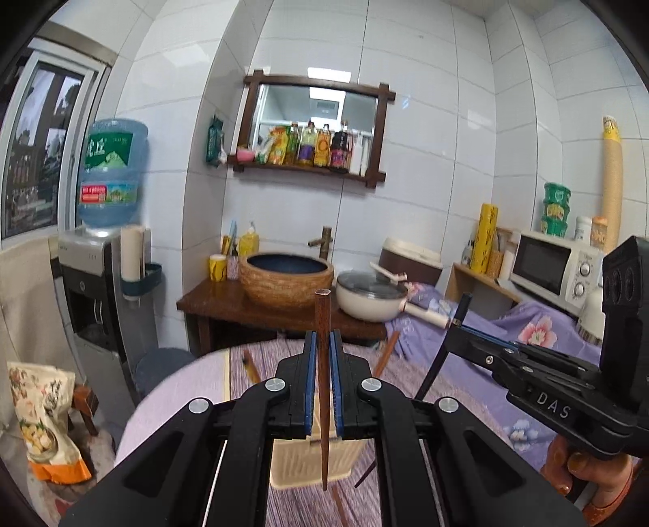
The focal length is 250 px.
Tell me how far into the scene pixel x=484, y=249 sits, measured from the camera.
~1.079 meters.
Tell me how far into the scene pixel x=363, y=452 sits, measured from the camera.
~0.360 meters.
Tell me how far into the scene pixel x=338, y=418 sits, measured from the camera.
~0.069 meters.
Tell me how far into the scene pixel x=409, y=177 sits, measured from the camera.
~1.163 meters.
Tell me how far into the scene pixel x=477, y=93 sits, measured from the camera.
~1.004 meters.
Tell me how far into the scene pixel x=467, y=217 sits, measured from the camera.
~1.223 meters.
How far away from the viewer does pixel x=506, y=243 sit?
~0.986 meters.
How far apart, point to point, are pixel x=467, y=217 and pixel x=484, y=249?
~0.243 meters.
